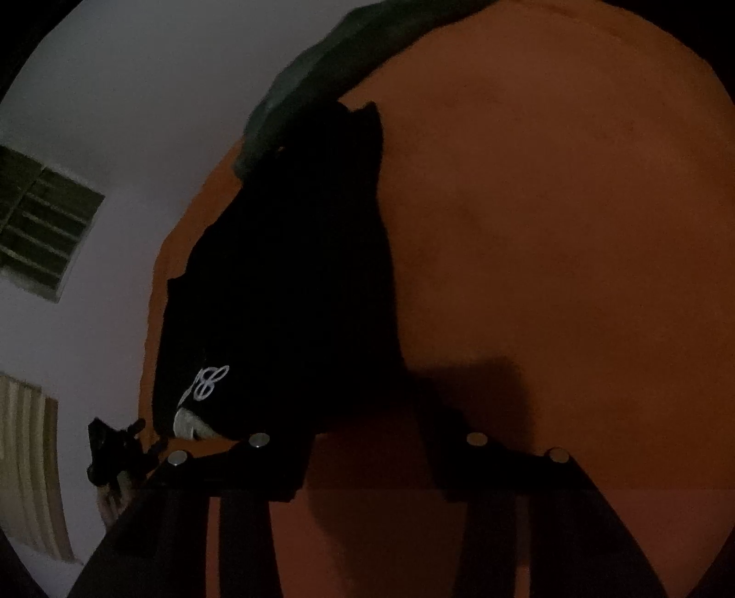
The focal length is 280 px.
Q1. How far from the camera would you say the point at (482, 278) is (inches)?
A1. 4.9 inches.

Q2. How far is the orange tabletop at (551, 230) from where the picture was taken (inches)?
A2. It's 4.2 inches away.

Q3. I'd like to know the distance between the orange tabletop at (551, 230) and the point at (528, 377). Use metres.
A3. About 0.068 metres, straight-line.

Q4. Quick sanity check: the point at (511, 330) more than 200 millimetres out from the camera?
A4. no

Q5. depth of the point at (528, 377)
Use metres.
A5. Approximately 0.098 metres.

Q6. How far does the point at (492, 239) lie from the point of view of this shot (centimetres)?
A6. 12.8 centimetres or so.

